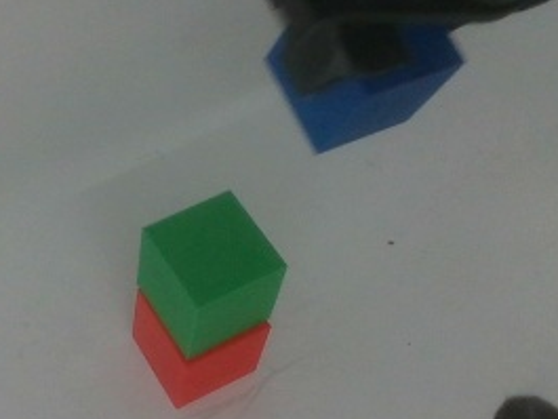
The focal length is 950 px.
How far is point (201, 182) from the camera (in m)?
0.607
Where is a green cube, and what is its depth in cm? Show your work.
Location: (209, 264)
Endpoints: (180, 214), (242, 331)
Apparent span = √((242 - 180)² + (331 - 214)²) = 132 px
Physical span ≈ 6.5 cm
Distance = focal length × physical span / apparent span = 950 × 6.5 / 132 = 46.8 cm
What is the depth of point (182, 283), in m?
0.428
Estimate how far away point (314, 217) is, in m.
0.595
